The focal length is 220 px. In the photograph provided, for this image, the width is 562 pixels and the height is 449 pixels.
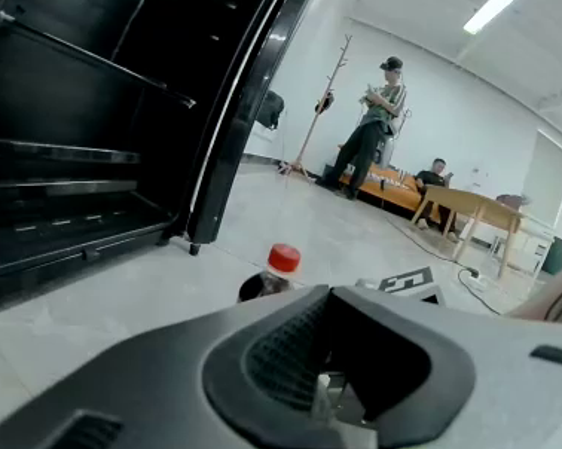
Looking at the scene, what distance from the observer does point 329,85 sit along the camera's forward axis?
82.70 inches

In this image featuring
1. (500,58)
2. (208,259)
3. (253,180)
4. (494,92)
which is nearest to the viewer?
(208,259)

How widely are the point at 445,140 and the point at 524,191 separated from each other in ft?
6.163

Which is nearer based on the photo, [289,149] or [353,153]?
[353,153]

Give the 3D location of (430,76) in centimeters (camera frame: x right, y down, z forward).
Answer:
(231.8, -231.5, 251.6)

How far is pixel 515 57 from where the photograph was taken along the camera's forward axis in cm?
151.9

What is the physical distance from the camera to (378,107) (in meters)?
1.983

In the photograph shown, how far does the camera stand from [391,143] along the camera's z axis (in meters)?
2.195

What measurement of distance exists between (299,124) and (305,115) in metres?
0.183

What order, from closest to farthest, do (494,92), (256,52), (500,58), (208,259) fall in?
(256,52) < (208,259) < (500,58) < (494,92)

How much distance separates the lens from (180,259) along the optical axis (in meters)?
0.418

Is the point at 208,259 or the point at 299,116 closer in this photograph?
the point at 208,259

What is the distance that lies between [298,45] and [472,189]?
339.4 cm

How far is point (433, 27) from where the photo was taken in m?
1.994

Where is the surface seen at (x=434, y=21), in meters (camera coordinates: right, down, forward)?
(2.103, -2.876, 1.865)

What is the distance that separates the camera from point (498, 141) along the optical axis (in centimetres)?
244.4

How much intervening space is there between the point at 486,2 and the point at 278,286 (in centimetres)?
307.0

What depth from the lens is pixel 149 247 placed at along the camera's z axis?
40.9cm

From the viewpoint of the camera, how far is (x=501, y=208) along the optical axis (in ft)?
3.188

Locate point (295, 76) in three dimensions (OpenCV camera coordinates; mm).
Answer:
(99, -1618, 2129)

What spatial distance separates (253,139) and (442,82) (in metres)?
3.210

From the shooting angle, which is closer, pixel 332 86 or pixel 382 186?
pixel 382 186

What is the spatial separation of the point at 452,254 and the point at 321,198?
1107mm
